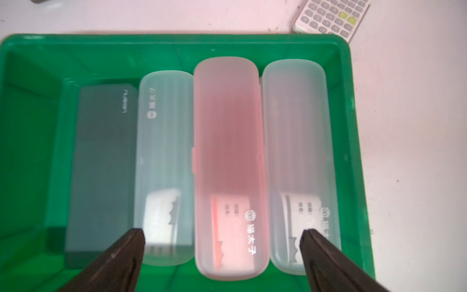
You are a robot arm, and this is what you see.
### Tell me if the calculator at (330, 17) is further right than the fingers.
Yes

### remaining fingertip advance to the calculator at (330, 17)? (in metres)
Approximately 0.228 metres

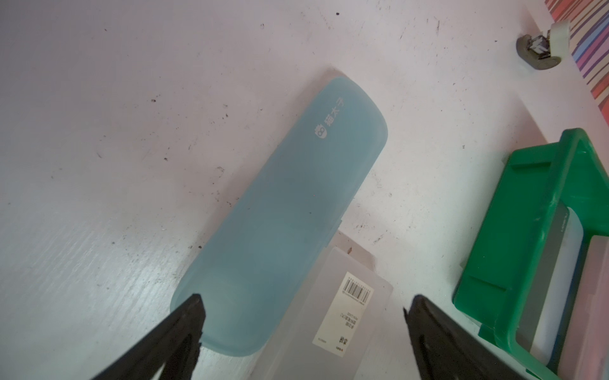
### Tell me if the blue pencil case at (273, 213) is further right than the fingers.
No

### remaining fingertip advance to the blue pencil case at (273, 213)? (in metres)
Approximately 0.069 metres

